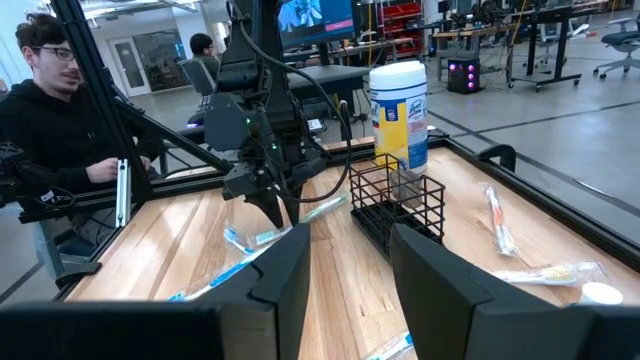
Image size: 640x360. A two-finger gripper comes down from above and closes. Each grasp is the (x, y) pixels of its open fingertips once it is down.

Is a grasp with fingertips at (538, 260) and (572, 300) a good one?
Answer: Yes

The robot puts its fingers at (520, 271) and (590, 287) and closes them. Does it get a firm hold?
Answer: No

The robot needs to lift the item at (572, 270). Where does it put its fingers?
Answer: [[552, 260], [584, 296]]

